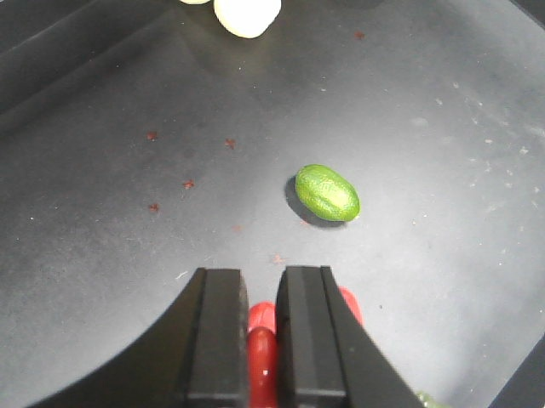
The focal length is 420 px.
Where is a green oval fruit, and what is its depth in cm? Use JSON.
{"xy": [324, 191], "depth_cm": 46.3}
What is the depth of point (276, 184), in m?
0.510
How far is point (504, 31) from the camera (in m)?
0.620
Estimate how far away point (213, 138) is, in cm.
52.2
